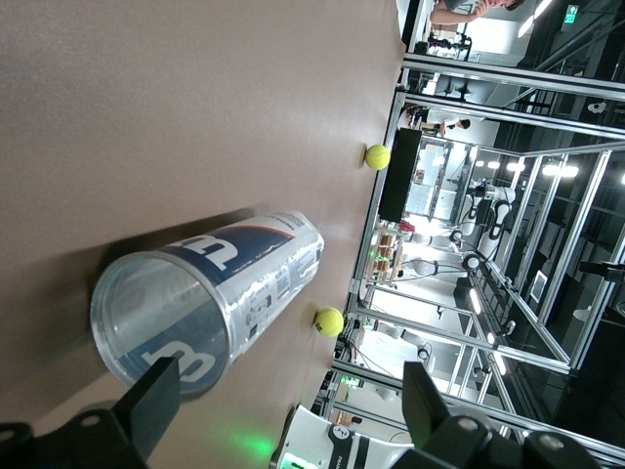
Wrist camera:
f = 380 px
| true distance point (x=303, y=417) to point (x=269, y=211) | 625 mm |
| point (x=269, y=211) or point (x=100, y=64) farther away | Point (x=269, y=211) |
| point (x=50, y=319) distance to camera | 160 mm |
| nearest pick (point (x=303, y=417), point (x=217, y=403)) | Point (x=217, y=403) |
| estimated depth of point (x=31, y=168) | 136 mm |
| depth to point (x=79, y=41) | 142 mm |
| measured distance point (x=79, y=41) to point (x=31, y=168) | 51 mm |
